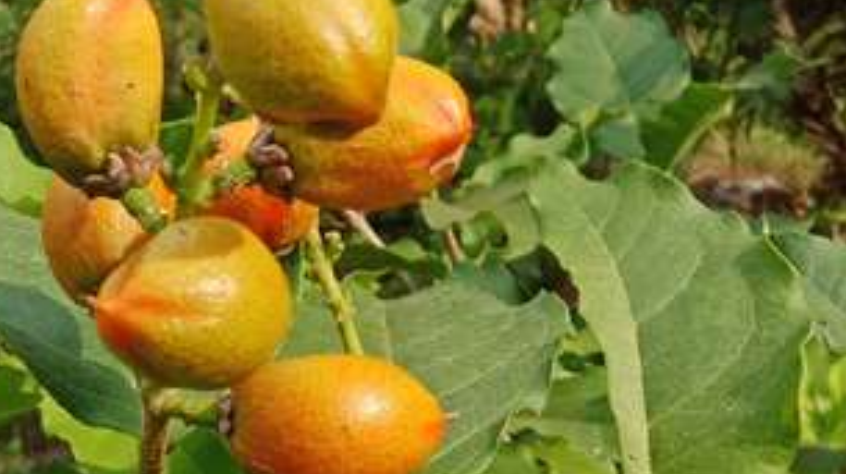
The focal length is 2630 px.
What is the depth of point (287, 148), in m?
0.29
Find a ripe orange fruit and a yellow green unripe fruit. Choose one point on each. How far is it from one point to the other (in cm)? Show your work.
Ripe orange fruit: at (334, 425), depth ≈ 29.8 cm
Yellow green unripe fruit: at (90, 70), depth ≈ 29.6 cm
Difference in the image plane ≈ 4.8 cm
Depth difference = 29.8 − 29.6 = 0.2 cm
Straight-line distance = √(difference in the image plane² + depth difference²) = √(4.8² + 0.2²) = 4.8 cm
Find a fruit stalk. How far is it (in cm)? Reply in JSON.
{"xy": [356, 350], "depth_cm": 34.4}
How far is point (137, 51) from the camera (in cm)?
29.7
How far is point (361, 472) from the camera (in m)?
0.30
